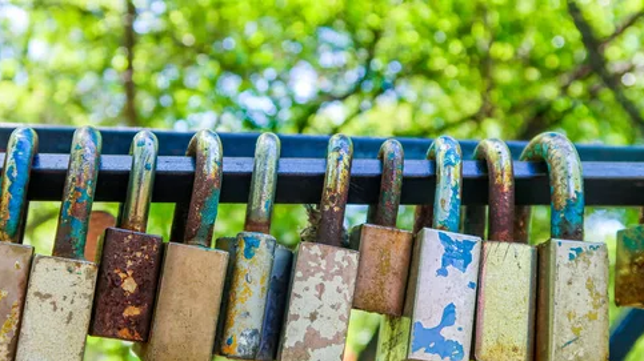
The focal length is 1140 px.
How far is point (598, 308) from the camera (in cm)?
39.3
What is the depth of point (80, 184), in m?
0.395
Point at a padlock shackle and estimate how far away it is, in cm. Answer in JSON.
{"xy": [78, 193], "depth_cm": 39.4}
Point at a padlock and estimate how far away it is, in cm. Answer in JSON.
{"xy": [60, 292], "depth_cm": 37.4}
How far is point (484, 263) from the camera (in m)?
0.398
